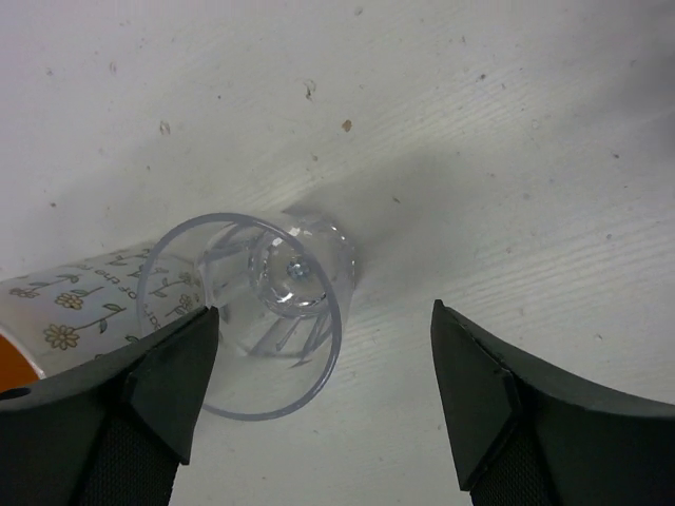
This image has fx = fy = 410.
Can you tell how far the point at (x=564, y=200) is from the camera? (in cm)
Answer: 20.4 cm.
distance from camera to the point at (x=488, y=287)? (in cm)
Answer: 22.2 cm.
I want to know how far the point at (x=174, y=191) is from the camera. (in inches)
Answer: 9.8 in.
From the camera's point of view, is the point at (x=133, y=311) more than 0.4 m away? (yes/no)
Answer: No.
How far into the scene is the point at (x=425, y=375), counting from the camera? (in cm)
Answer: 24.1 cm.
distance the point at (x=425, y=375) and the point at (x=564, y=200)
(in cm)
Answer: 12.2 cm.
